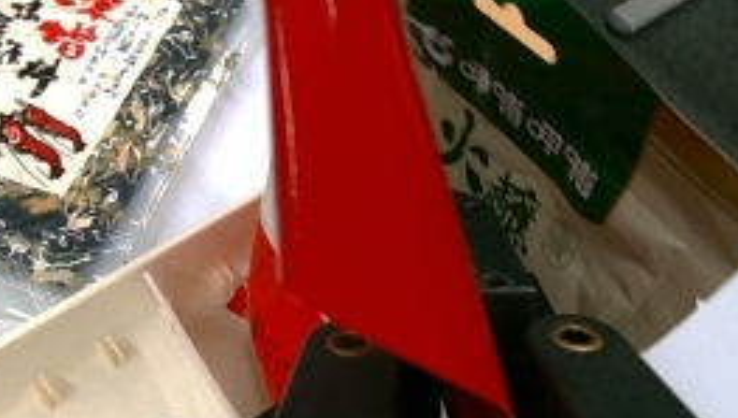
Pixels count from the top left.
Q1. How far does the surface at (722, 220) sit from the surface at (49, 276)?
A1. 234mm

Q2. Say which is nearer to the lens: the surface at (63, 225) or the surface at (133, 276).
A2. The surface at (133, 276)

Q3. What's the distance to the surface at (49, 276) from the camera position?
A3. 242mm

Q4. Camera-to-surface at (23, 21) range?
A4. 289mm

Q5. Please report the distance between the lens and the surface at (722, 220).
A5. 110mm

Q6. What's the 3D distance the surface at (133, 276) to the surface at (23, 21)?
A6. 162mm

